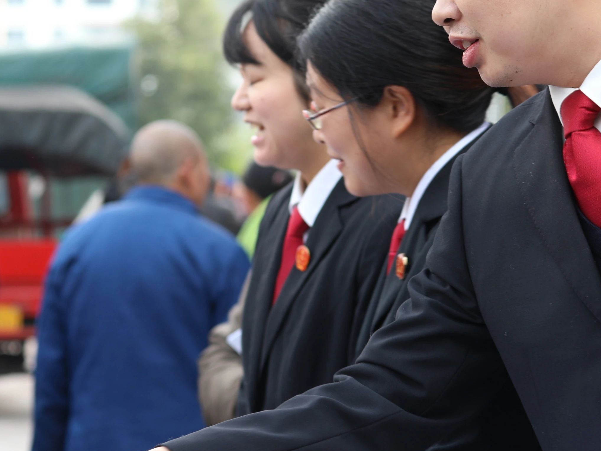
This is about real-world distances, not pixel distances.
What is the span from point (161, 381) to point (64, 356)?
0.39 metres

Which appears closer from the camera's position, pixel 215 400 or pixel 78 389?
pixel 215 400

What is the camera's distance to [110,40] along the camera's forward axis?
1452 centimetres

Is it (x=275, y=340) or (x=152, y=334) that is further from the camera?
(x=152, y=334)

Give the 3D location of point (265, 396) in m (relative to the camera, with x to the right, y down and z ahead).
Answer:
(-0.08, 0.38, 2.78)

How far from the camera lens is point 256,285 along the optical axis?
2.96 meters

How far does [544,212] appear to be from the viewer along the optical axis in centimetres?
194

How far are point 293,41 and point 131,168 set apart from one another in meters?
2.42

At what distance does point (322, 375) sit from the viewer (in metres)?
2.66

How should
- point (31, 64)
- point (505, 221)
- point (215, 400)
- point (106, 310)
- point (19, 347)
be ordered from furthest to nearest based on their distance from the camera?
point (31, 64) > point (19, 347) > point (106, 310) > point (215, 400) > point (505, 221)

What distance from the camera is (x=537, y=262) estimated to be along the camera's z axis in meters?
1.93

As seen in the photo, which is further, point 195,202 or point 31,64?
point 31,64

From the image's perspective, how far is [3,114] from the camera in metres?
11.5

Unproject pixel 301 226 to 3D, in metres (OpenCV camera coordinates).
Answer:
(0.00, 0.00, 2.89)

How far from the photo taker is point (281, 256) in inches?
115

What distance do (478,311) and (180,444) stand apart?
527 mm

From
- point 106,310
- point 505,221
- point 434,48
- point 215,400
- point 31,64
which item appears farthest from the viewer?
point 31,64

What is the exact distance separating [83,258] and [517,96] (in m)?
2.38

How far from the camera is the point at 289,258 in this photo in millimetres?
2885

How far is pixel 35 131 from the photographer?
11.5 metres

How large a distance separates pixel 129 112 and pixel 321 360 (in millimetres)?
12082

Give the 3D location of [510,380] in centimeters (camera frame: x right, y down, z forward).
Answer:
(35, 26, 215)

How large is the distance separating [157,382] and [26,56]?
10161 mm
